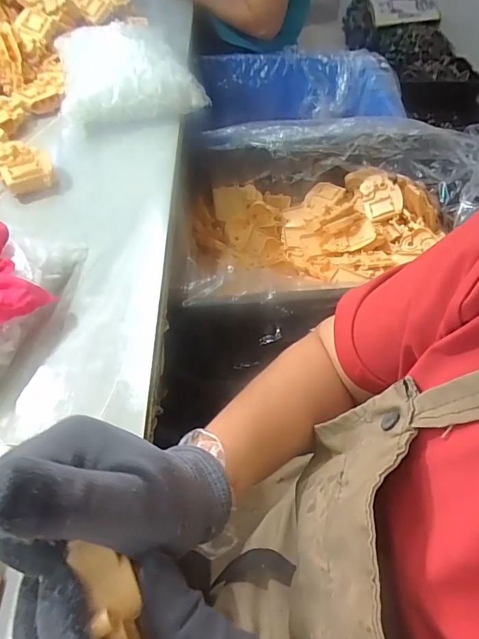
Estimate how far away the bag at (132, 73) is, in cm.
70.7
